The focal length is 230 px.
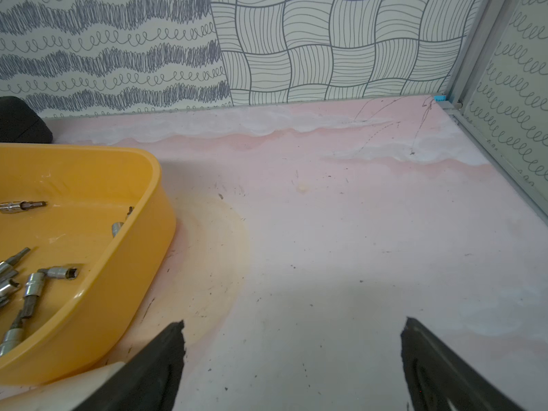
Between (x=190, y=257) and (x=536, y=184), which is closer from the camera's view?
(x=190, y=257)

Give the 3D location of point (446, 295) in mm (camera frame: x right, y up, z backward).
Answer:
(130, -63, -166)

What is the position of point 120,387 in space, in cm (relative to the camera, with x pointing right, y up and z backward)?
(-4.2, -4.7, -6.8)

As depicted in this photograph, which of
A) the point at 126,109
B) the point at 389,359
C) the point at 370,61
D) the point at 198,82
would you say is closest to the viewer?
the point at 389,359

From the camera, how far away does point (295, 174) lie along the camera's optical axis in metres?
0.267

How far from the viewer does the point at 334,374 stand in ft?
0.480

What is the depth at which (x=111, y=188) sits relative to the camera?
0.245 m

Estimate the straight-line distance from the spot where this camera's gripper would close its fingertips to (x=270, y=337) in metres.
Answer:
0.078

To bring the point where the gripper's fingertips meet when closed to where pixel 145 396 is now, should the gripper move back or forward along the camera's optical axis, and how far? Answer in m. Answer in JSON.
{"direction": "back", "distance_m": 0.017}

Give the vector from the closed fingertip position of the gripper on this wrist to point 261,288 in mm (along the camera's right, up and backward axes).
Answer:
(-17, -13, -91)

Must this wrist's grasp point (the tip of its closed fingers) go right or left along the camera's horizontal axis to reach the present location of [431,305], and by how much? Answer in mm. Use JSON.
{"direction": "right", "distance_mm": 109}

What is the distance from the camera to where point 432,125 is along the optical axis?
30.0 cm

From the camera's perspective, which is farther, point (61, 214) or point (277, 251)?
point (61, 214)

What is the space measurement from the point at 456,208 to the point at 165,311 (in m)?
0.273

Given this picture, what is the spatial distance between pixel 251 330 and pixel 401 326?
0.107 meters

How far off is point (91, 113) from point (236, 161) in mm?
340

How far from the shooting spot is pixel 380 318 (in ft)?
0.532

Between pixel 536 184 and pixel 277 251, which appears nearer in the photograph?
pixel 277 251

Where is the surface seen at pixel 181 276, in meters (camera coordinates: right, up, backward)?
(-0.077, -0.056, -0.201)

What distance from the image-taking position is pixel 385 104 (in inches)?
13.57

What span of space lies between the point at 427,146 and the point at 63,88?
1.894 ft

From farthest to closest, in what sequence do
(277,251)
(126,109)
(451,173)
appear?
(126,109) → (451,173) → (277,251)

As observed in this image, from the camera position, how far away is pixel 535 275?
0.546ft

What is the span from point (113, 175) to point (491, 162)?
408 millimetres

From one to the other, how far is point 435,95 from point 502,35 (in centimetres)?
10.3

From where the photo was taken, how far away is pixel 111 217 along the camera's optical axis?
248 millimetres

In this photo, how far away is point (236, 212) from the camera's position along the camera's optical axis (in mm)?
240
